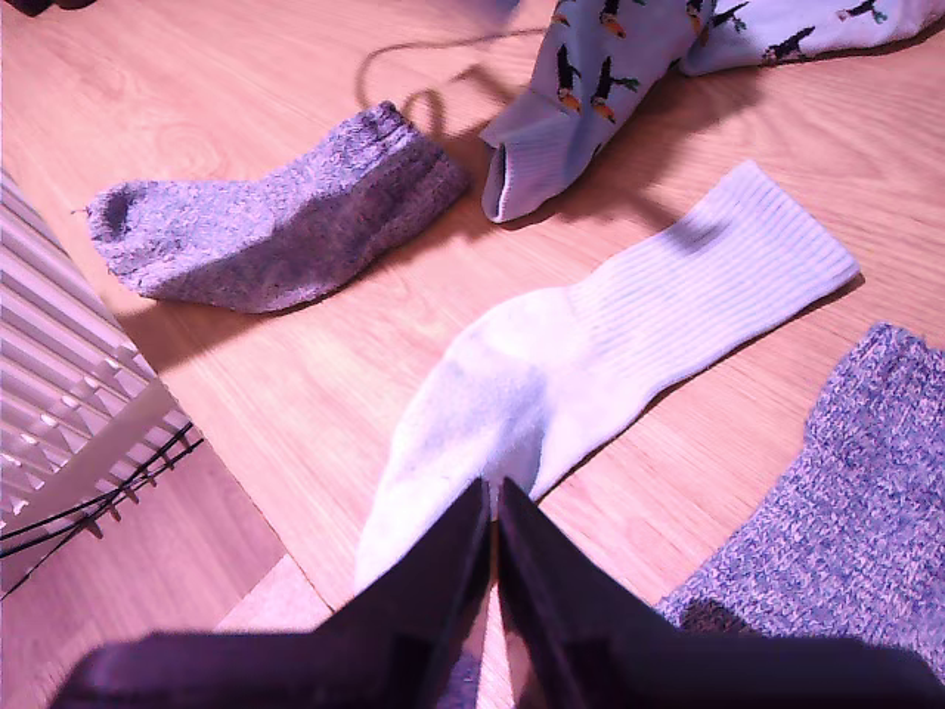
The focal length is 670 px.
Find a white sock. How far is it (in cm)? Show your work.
Location: (552, 372)
Opposite edges: (376, 501), (797, 205)
Apparent size = √((797 - 376)² + (501 - 205)²) = 515 px
True size ≈ 20.4 cm
Distance = focal length × true size / apparent size = 670 × 20.4 / 515 = 26.5 cm
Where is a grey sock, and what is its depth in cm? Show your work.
Location: (263, 244)
Opposite edges: (115, 273), (458, 167)
Apparent size = √((458 - 115)² + (273 - 167)²) = 359 px
True size ≈ 20.5 cm
Distance = focal length × true size / apparent size = 670 × 20.5 / 359 = 38.3 cm
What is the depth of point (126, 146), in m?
0.475
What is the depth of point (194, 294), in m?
0.364
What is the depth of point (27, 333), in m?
1.063
